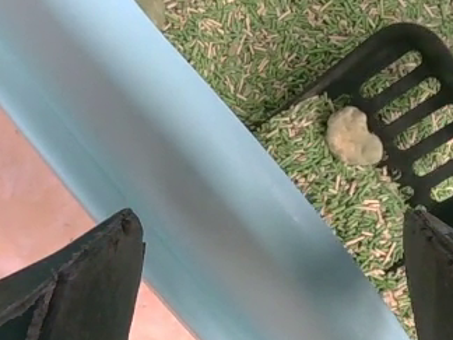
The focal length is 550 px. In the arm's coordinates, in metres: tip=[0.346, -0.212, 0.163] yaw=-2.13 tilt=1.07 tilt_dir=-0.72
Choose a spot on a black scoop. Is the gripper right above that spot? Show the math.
Black scoop: at (431, 126)
Spot straight below the gripper: (273, 225)
Error right in the picture ≈ 0.102 m
Error up in the picture ≈ 0.052 m
Picture right, in the arm's axes = (cos(yaw), sin(yaw)) = (cos(-2.13), sin(-2.13)) = (-0.531, -0.848)
Picture up, in the arm's axes = (-sin(yaw), cos(yaw)) = (0.848, -0.531)
Move = error right × picture right + error up × picture up = 0.102 × (-0.531, -0.848) + 0.052 × (0.848, -0.531) = (-0.010, -0.114) m
Goal = tip + move = (0.346, -0.212) + (-0.010, -0.114) = (0.336, -0.326) m
Length of the move = √((-0.010)² + (-0.114)²) = 0.114 m
Lined up (within 0.02 m)? 0.114 ≥ 0.02, so no
